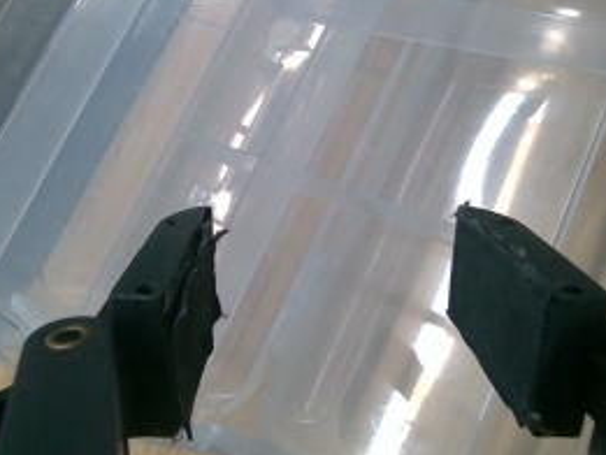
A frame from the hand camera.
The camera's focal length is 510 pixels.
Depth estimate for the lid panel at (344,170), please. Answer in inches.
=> 13.7
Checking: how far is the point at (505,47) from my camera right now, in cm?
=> 33.5
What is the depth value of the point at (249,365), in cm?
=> 33.2
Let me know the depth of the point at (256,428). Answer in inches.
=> 12.5
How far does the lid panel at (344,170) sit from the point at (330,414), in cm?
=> 15.8
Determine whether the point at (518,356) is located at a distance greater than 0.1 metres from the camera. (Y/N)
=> N
